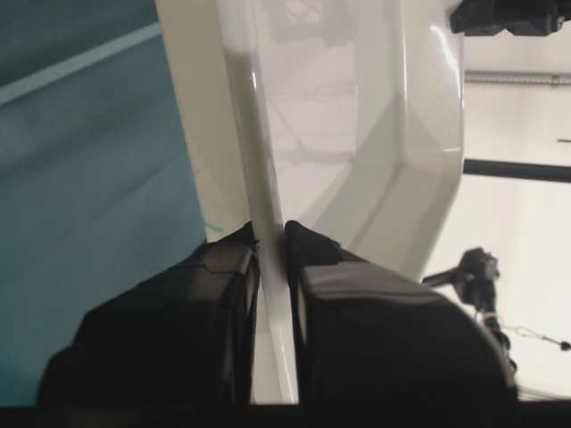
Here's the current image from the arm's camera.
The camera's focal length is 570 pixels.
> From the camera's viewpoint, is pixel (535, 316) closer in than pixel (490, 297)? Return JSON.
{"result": false}
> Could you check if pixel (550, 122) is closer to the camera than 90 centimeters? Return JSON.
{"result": false}
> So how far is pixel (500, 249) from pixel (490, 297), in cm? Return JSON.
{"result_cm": 59}
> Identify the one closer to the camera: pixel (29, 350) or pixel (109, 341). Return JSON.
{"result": "pixel (109, 341)"}
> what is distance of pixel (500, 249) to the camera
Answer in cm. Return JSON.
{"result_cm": 142}
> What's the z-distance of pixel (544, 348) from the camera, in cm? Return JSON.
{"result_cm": 151}
